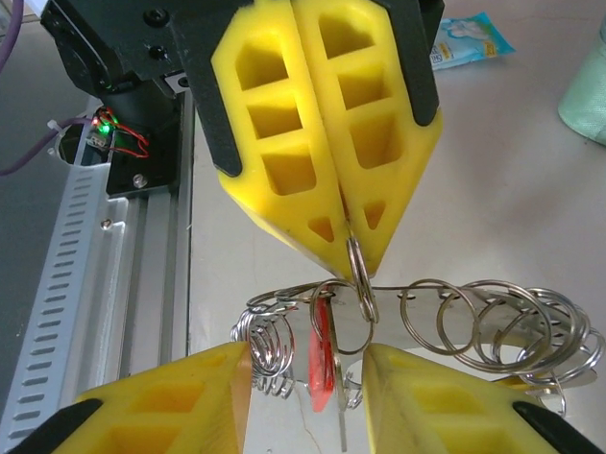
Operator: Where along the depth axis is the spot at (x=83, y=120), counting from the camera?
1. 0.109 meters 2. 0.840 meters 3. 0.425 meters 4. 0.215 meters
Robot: 3
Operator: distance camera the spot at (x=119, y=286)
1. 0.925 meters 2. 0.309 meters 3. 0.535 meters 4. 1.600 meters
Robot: 2
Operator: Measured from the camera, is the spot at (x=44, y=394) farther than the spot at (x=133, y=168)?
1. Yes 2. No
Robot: 2
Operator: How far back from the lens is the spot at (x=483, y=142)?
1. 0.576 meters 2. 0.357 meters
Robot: 2
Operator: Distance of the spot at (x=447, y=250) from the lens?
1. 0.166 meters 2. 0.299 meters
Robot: 2
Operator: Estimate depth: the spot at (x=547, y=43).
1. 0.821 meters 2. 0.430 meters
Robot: 2
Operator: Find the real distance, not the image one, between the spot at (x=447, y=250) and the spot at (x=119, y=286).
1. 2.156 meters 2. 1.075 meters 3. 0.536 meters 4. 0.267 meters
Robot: 4
